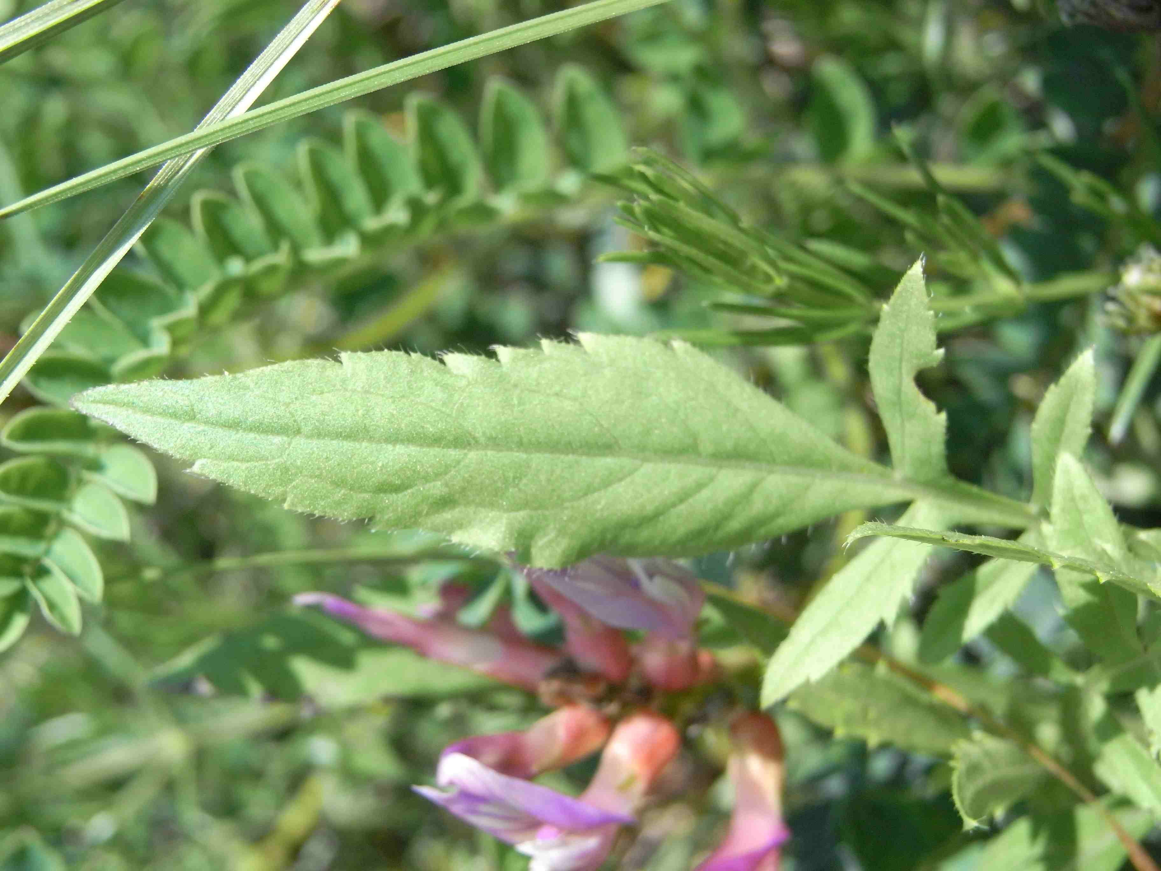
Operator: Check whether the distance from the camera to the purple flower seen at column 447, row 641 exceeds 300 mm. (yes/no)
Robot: no
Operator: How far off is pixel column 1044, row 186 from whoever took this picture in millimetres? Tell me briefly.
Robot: Somewhere near 170 mm.
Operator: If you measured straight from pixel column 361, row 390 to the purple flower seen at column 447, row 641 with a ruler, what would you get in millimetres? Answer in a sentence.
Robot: The distance is about 40 mm.
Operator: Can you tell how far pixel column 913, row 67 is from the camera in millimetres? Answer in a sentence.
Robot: The depth is 203 mm.
